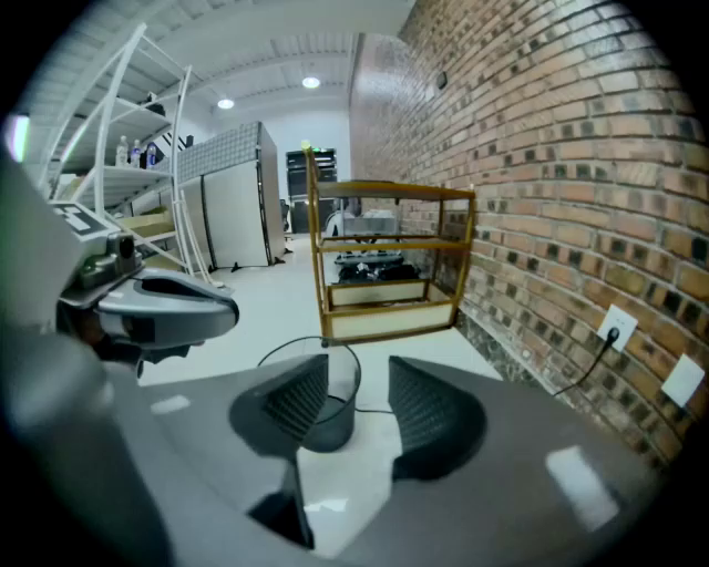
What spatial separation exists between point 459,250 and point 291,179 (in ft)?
17.801

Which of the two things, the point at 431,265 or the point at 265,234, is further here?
the point at 265,234

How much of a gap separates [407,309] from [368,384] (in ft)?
1.142

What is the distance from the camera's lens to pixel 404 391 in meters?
0.096

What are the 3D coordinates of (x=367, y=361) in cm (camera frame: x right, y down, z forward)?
(4.2, 34.7, 65.4)

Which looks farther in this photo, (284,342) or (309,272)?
(309,272)

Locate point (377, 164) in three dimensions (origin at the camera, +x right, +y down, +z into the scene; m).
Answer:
(0.279, -1.593, 2.073)

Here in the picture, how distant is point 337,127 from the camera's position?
13.532 ft

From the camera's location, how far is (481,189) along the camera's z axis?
1.890 ft

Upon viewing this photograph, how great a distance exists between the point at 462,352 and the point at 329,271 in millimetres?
1389

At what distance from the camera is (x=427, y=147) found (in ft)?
2.969

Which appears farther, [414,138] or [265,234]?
[265,234]

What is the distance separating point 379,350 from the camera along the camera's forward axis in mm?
712

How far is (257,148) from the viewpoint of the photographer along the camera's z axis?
4.805ft

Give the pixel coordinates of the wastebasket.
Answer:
[324,412]

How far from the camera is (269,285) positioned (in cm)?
142.9

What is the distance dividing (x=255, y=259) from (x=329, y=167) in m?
4.237

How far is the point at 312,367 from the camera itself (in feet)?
0.314
